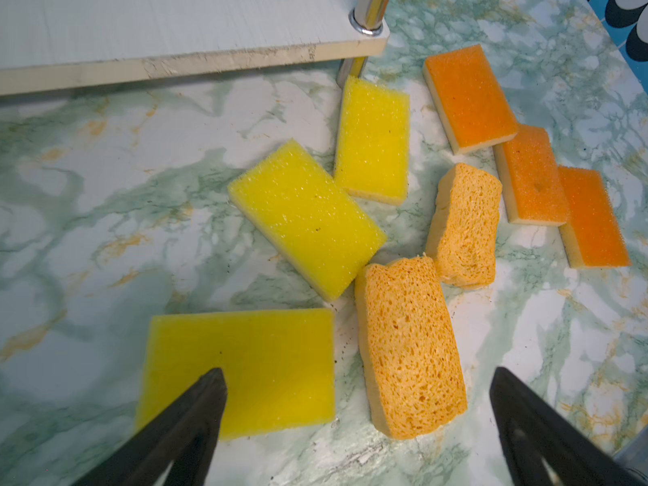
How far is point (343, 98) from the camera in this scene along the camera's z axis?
25.6 centimetres

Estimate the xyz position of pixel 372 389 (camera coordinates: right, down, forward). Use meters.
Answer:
(0.035, 0.094, 0.192)

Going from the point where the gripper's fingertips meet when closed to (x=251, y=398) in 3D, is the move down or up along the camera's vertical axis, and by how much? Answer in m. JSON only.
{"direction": "down", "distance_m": 0.045}

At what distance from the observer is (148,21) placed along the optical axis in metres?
0.184

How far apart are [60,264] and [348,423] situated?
221mm

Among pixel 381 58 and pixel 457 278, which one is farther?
pixel 381 58

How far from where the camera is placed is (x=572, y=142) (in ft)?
1.091

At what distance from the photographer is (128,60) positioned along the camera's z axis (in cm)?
17.7

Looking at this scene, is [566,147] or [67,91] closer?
[67,91]

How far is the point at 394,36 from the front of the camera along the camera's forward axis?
319mm

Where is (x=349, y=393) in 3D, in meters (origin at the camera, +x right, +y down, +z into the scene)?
(0.021, 0.106, 0.212)

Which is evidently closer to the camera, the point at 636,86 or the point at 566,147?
the point at 566,147

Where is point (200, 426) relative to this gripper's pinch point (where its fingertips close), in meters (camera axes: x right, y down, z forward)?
(-0.048, 0.007, -0.005)

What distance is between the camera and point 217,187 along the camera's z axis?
234mm

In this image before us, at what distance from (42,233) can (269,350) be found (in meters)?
0.168

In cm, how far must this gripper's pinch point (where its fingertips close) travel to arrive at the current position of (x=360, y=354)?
11.8

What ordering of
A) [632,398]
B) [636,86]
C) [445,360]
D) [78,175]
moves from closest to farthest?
[445,360]
[78,175]
[632,398]
[636,86]

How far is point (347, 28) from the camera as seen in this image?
0.217 m

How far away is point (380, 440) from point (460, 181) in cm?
21.3

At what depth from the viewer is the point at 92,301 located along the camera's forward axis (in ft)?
0.661

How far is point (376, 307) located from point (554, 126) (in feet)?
1.205

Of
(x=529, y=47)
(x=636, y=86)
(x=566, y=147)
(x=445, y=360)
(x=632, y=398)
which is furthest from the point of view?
(x=636, y=86)

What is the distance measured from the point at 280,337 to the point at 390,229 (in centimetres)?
13.0

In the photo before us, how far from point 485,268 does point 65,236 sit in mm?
316

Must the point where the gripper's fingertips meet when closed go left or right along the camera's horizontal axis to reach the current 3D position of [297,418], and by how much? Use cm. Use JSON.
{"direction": "left", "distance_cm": 2.7}

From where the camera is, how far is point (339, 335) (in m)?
0.222

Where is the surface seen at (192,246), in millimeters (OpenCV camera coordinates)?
(-97, 1, 220)
